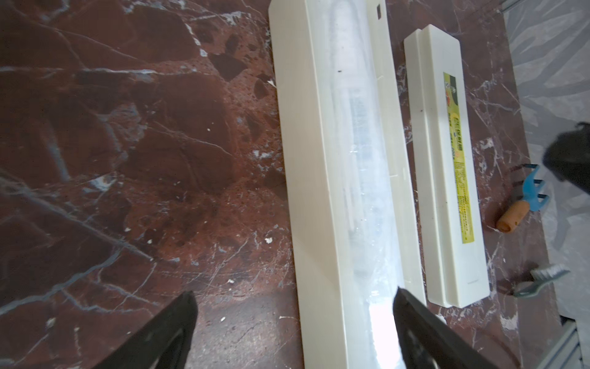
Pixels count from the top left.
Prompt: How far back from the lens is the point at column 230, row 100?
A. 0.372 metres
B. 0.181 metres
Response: B

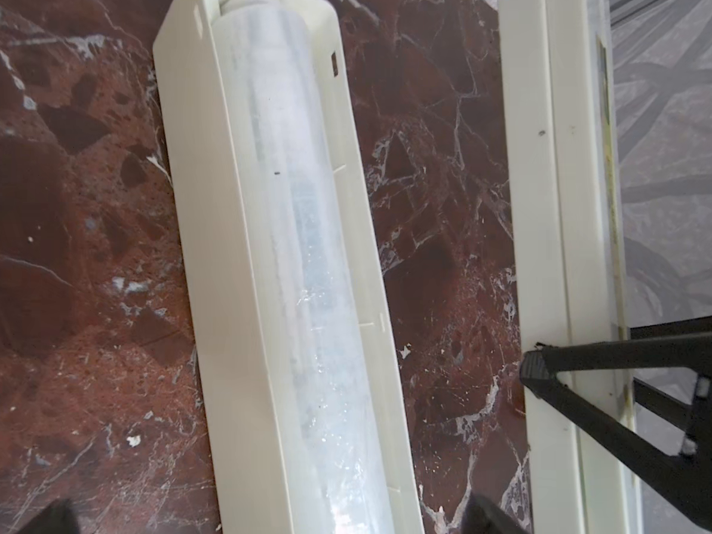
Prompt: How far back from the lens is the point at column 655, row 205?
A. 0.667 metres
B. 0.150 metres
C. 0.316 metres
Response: A

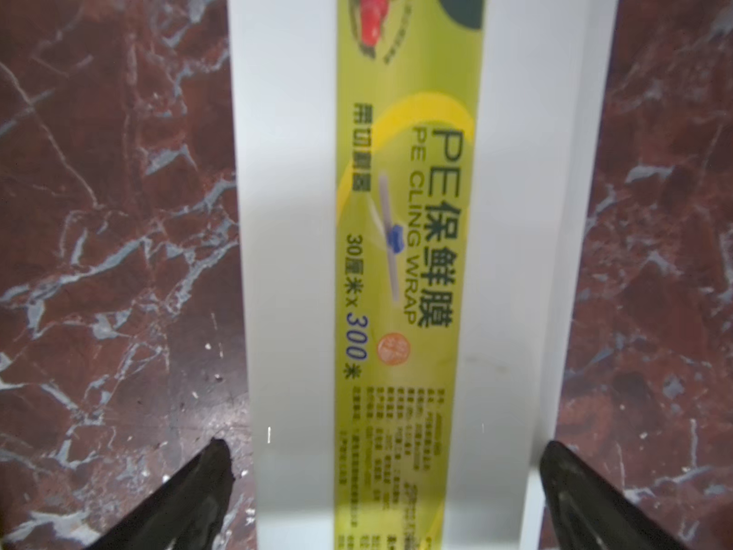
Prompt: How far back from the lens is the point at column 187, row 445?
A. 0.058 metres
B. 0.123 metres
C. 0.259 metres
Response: B

